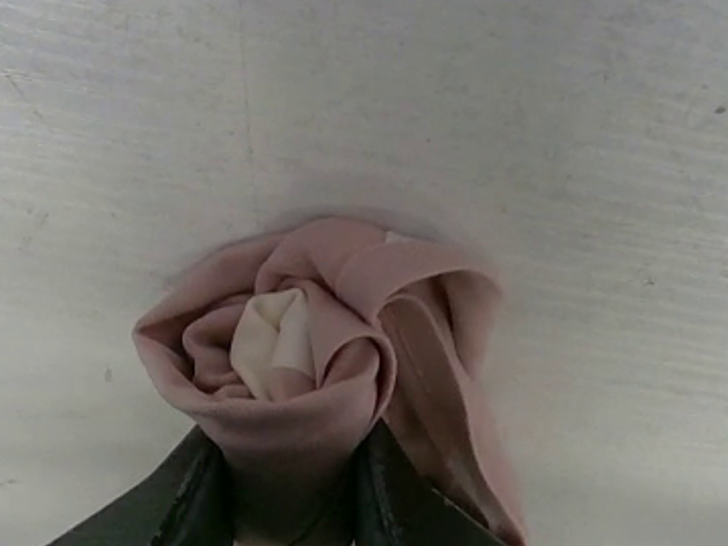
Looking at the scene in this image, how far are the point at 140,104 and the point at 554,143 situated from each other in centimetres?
6.0

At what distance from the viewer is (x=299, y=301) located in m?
0.13

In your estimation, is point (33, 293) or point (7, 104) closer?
point (7, 104)

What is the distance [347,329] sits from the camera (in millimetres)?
126

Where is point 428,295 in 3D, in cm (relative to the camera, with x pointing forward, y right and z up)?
(13.8, 1.1, -0.4)

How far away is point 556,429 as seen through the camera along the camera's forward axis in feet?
0.58

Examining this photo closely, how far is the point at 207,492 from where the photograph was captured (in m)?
0.10

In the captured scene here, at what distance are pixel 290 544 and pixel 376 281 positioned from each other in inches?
2.10

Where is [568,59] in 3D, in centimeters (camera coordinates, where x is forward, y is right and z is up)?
(10.9, 2.7, 2.8)

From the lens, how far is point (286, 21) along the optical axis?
0.10 m

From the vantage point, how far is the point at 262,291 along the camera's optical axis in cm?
13.4

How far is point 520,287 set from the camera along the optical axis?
0.465ft

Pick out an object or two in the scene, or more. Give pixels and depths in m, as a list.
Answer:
- dusty pink underwear (315,337): 0.126 m

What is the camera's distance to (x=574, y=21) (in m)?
0.10

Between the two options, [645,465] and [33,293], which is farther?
[645,465]

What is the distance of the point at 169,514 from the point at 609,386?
4.06 inches

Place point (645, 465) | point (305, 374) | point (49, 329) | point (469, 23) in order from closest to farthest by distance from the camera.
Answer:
point (469, 23), point (305, 374), point (49, 329), point (645, 465)

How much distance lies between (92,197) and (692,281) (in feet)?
0.33
